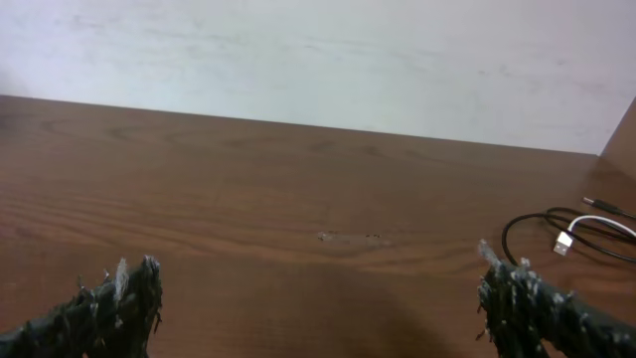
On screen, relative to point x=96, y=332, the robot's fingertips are higher.
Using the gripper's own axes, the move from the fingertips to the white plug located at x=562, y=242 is 29.0 cm to the right, 15.4 cm down and 24.1 cm forward.
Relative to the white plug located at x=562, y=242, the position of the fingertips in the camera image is lower.
